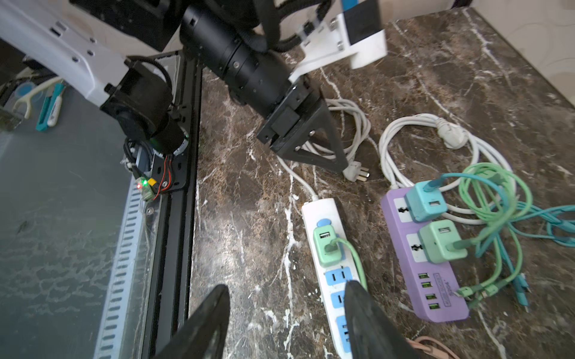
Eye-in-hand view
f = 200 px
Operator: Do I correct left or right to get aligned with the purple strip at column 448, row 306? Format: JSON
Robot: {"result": "right"}
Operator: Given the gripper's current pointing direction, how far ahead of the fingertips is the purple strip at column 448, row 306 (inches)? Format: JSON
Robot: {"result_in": 3}
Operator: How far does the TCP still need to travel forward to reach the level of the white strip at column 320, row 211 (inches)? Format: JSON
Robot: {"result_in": 7}
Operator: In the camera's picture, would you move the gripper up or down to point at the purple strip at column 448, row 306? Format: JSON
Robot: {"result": "down"}
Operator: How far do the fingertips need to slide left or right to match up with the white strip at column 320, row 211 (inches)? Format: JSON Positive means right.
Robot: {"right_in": 2}
